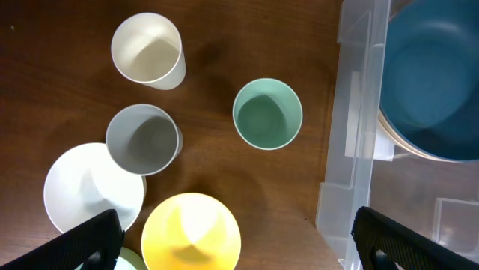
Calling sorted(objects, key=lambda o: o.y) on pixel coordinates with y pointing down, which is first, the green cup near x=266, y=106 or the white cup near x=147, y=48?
the white cup
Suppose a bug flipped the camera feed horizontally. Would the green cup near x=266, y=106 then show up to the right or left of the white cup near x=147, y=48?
left
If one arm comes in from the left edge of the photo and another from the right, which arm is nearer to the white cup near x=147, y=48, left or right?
left
